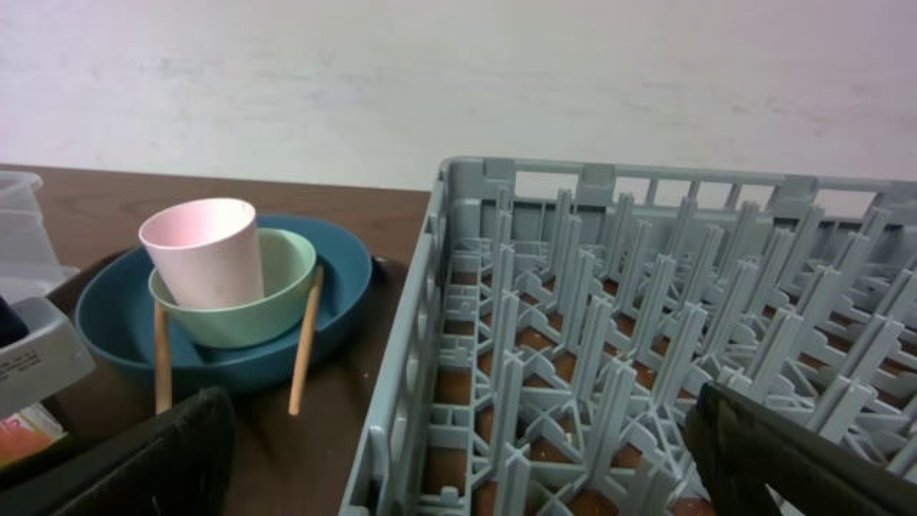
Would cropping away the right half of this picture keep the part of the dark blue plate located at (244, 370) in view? yes
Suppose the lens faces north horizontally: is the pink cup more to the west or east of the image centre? west
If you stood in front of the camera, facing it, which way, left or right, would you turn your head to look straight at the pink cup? right
